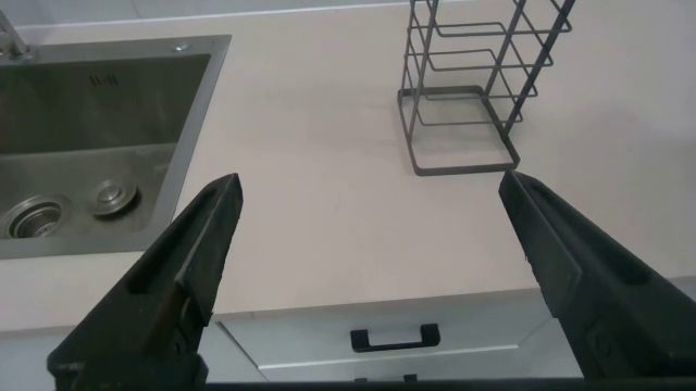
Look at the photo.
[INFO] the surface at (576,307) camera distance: 0.09 metres
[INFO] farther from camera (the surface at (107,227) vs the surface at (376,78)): The surface at (107,227)
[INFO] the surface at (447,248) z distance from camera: 0.35 metres
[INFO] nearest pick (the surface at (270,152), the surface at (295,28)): The surface at (270,152)
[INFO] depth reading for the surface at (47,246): 0.36 metres
